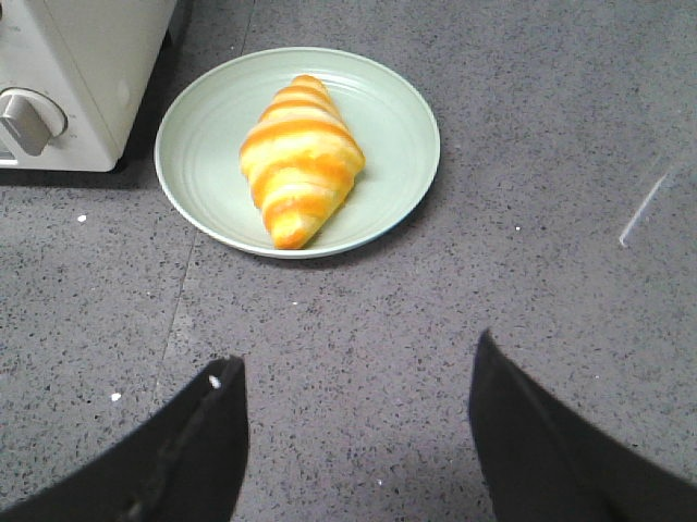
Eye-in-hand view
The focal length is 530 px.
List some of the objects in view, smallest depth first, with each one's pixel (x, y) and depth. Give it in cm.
- white toaster oven: [75, 74]; 29.7 cm
- yellow croissant: [300, 162]; 33.5 cm
- light green plate: [199, 137]; 39.7 cm

